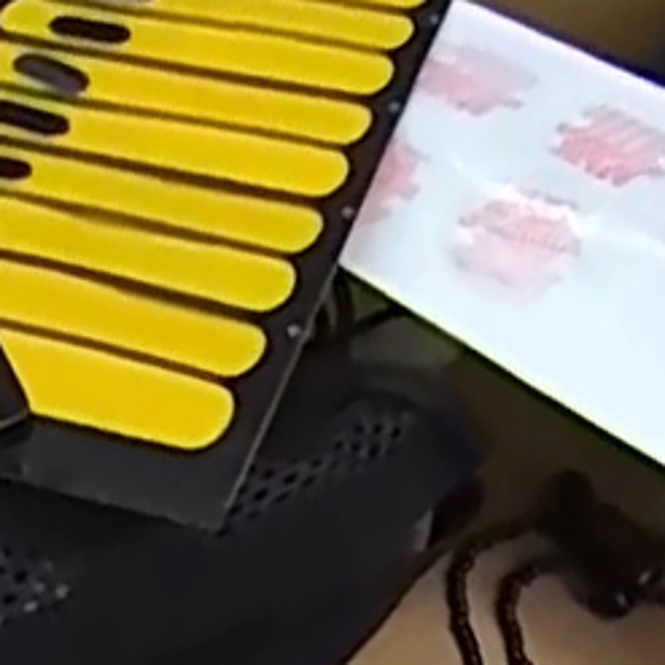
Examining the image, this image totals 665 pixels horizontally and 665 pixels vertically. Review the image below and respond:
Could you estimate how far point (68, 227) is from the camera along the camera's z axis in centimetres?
32.5

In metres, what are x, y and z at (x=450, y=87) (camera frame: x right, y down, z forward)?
(0.026, -0.054, 0.377)

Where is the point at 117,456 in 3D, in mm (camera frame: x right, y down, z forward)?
(-36, 21, 283)

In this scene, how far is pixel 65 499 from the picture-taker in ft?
0.93

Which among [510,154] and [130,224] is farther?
[510,154]

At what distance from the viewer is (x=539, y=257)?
0.34 meters

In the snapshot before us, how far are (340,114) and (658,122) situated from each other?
0.07 meters

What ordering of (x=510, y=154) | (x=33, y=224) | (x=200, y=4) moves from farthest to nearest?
(x=200, y=4), (x=510, y=154), (x=33, y=224)

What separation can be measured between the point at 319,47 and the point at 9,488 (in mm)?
145

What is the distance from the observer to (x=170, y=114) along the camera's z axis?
0.36 metres

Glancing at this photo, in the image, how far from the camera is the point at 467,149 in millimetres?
362

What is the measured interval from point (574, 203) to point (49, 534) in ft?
0.43

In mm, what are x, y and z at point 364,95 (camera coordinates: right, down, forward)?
(7, -51, 368)

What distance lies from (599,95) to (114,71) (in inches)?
4.21

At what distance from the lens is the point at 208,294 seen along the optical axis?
0.31 m

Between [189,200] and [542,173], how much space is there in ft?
0.25

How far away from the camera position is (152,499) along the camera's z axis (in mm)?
287

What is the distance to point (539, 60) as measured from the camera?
0.39 m

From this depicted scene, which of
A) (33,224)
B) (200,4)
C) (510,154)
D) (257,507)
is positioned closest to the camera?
(257,507)

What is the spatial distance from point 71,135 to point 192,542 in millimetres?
103

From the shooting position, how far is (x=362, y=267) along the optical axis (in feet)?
1.08
